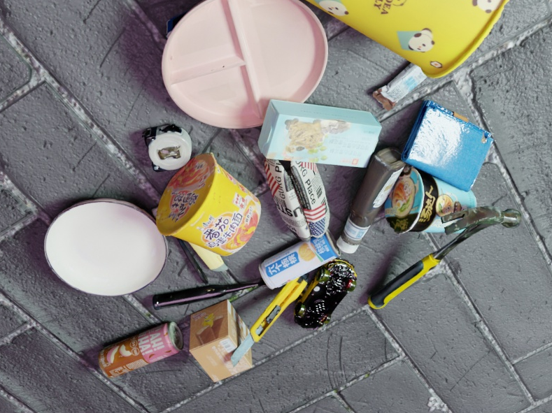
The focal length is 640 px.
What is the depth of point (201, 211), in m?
0.927
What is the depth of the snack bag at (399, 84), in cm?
95.8
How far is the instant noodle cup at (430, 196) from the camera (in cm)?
104.4
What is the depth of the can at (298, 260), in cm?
109.6
